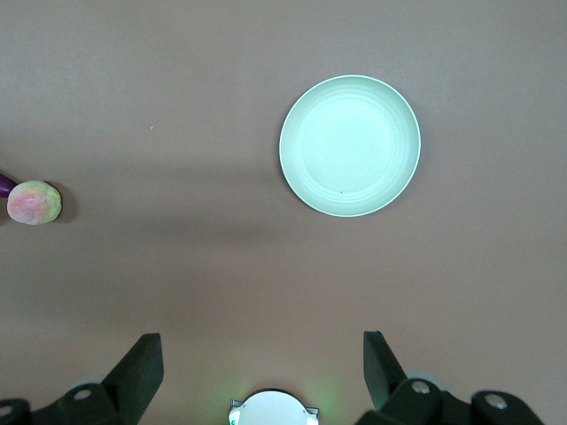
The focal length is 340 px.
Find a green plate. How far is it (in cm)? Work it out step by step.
Location: (349, 146)
Edge pixels: (278, 146), (421, 146)
Size in the image = 421 - 278 = 143 px
Actual size ≈ 23.2 cm
Distance = focal length × actual size / size in the image = 340 × 23.2 / 143 = 55.2 cm
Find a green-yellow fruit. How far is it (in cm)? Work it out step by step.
Location: (34, 202)
Edge pixels: (34, 181), (34, 224)
Size in the image = 224 - 181 = 43 px
Actual size ≈ 7.5 cm
Distance = focal length × actual size / size in the image = 340 × 7.5 / 43 = 59.3 cm
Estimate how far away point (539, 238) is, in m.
0.592
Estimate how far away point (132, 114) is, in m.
0.582
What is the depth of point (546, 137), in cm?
54.8
